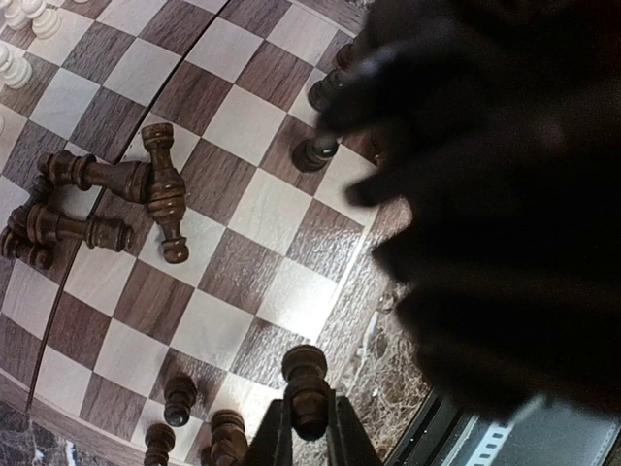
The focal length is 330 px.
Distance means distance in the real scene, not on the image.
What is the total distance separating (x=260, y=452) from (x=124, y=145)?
13.3 cm

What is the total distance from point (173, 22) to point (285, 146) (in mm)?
89

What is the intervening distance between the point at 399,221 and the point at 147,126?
5.05 inches

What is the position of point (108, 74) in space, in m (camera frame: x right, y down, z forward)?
(-0.094, -0.077, 0.129)

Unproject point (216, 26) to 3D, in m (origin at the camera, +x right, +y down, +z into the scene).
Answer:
(-0.043, -0.105, 0.142)

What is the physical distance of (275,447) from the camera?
6.4 cm

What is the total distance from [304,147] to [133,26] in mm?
110

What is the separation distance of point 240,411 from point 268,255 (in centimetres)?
7.9

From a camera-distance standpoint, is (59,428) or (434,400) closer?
(59,428)

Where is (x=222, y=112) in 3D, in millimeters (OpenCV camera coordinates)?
(-37, -56, 144)

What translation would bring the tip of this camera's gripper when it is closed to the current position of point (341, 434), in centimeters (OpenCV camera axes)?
(0.7, -0.6, -2.3)

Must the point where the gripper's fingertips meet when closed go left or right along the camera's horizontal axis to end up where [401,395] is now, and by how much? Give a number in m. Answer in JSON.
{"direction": "right", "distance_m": 0.064}

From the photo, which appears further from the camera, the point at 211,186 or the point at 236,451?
the point at 211,186

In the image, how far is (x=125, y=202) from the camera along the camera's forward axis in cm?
13.3

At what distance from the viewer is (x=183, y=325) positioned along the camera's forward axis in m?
0.141

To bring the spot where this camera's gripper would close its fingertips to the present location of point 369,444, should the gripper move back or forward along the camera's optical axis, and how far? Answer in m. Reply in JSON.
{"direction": "back", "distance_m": 0.027}

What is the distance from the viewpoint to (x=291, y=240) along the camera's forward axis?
154 mm

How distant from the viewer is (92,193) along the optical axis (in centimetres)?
12.9

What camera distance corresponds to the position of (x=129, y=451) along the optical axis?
0.431ft

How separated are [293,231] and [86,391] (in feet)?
0.429

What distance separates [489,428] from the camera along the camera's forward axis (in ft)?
0.717

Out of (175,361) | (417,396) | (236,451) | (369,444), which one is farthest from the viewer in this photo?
(417,396)

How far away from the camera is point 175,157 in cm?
13.9

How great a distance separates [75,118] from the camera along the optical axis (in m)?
0.126

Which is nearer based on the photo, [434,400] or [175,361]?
[175,361]

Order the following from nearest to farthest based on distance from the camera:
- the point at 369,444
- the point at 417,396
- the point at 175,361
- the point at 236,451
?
the point at 369,444 → the point at 236,451 → the point at 175,361 → the point at 417,396

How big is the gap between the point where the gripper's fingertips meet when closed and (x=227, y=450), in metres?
0.052
